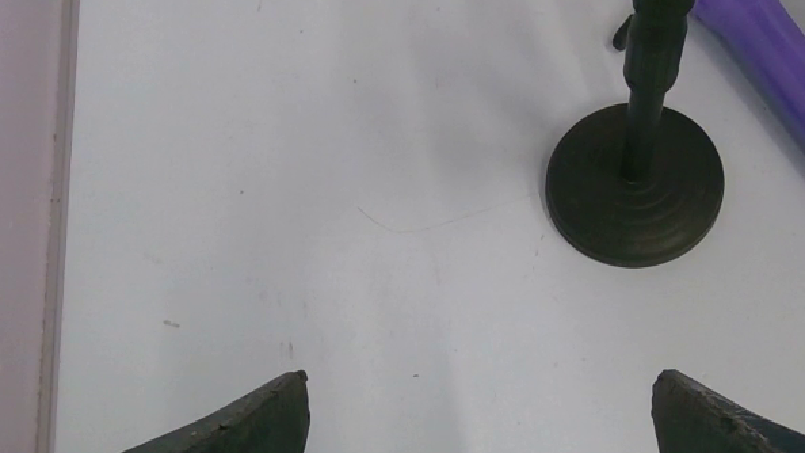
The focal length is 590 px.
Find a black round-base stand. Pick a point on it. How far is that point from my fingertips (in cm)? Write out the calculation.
Where the fingertips would meet: at (480, 386), depth ~ 14.9 cm
Black round-base stand: at (632, 223), depth ~ 35.0 cm
Forward = object depth - fingertip depth = 35.0 - 14.9 = 20.1 cm
Right of the fingertips ~ 8.9 cm
Down from the fingertips ~ -7.2 cm
Straight-line distance = sqrt(forward**2 + right**2 + down**2) = sqrt(20.1**2 + 8.9**2 + (-7.2)**2) = 23.1 cm
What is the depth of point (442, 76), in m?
0.42
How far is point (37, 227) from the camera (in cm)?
47.4
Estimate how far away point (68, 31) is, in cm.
52.0
